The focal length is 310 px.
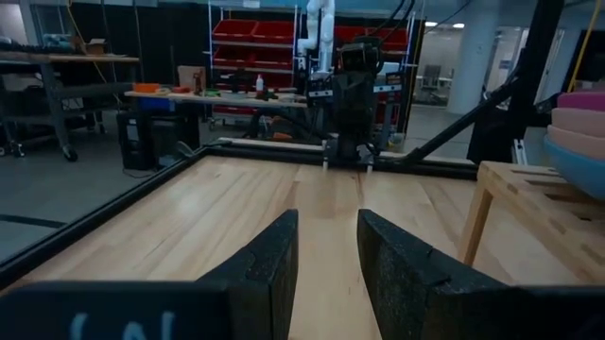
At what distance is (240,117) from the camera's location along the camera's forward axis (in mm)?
4477

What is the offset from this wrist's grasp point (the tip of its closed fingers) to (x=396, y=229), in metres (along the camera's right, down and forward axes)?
(0.016, -0.003, -0.023)

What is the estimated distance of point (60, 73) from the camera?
133.50 inches

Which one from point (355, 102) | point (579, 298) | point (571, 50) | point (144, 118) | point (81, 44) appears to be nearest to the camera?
point (579, 298)

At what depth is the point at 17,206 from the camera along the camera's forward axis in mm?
2267

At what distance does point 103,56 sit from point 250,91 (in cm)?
183.5

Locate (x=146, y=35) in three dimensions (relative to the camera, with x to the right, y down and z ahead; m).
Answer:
(-2.242, -1.950, 4.298)

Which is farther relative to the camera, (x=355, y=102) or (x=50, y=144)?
(x=50, y=144)

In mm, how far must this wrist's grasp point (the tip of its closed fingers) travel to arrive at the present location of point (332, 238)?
355

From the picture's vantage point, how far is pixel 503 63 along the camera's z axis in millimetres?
4599

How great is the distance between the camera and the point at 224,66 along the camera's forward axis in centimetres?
402.6

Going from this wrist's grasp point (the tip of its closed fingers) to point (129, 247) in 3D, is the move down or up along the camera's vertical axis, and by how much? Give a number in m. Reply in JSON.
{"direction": "down", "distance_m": 0.081}

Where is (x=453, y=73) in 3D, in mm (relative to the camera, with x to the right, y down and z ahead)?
(2355, -1579, 4809)

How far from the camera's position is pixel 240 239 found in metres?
0.438

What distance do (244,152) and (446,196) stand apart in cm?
49.5

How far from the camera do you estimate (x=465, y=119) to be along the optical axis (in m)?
0.705

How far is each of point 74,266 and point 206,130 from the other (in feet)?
12.490

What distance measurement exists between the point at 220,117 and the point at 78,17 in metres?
2.480

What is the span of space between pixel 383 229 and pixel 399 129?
13.848 ft

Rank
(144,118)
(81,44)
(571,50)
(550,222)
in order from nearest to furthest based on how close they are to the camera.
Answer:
(550,222)
(144,118)
(81,44)
(571,50)

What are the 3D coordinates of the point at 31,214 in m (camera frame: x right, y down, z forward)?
(-1.951, 0.300, 2.167)

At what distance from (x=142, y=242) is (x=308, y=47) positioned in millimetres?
2507

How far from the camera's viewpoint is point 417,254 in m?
0.072

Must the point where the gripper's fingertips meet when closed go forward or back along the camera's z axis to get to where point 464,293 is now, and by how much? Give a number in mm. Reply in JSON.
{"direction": "back", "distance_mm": 60}

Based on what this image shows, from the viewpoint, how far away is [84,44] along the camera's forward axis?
3637mm

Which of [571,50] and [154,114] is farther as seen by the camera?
[571,50]

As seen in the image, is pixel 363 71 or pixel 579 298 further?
pixel 363 71
